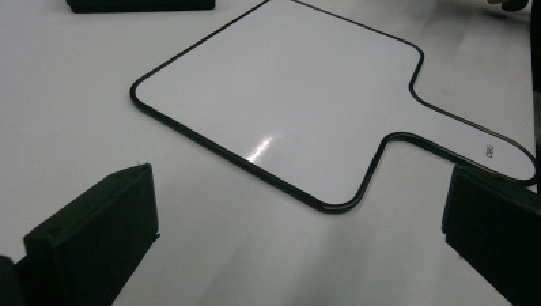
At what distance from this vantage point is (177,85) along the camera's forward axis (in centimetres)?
20.2

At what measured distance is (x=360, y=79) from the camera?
0.228 meters

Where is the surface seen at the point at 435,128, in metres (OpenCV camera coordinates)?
(0.114, -0.017, 0.201)

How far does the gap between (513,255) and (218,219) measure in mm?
114

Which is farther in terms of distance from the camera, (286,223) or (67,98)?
(67,98)

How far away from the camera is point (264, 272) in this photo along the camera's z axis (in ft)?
0.433

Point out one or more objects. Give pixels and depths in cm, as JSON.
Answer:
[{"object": "board", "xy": [277, 94], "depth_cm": 20.6}]

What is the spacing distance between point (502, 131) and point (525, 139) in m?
0.016

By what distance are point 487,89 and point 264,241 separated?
0.231 metres

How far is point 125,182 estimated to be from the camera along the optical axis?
0.070m

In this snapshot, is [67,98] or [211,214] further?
[67,98]

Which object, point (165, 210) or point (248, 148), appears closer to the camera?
point (165, 210)

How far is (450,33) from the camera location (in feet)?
0.982

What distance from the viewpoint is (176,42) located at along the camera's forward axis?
9.42 inches

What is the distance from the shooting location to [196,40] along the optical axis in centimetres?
24.4

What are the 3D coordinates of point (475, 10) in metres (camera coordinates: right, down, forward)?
(0.242, -0.169, 0.345)

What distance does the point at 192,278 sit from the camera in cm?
12.7

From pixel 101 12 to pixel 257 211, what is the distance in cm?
23.2
